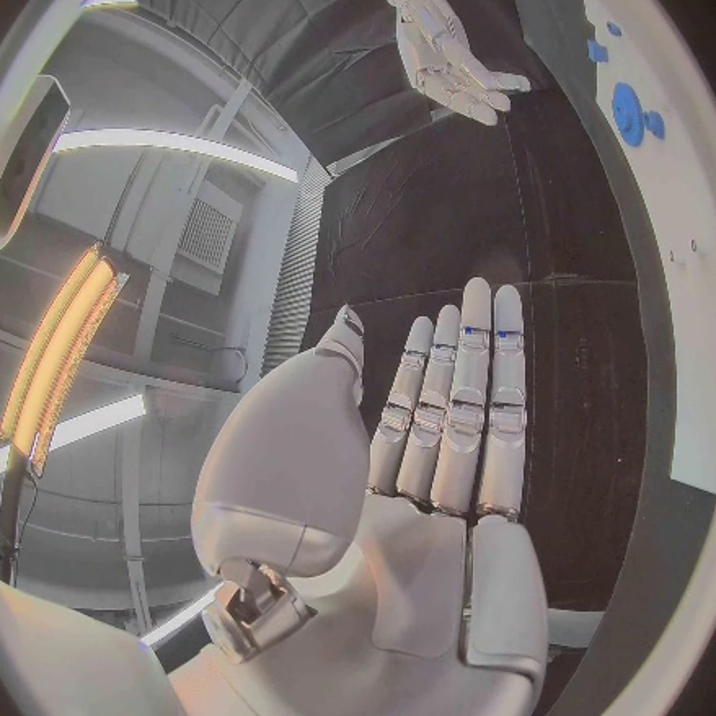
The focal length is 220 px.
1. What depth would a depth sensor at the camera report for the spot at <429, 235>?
0.79 metres
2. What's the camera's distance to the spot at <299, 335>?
1.38 metres
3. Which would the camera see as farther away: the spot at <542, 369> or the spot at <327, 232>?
The spot at <327, 232>
